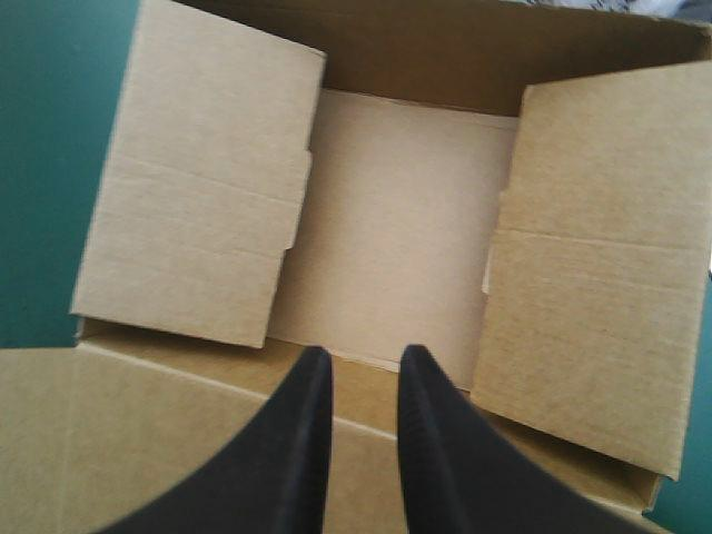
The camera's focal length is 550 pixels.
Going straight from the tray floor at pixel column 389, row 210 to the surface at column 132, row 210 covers 162 millimeters.
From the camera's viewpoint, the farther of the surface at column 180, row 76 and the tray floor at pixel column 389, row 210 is the tray floor at pixel column 389, row 210.
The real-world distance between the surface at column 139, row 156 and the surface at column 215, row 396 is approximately 131 millimeters.
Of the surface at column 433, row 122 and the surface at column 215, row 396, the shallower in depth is the surface at column 215, row 396.
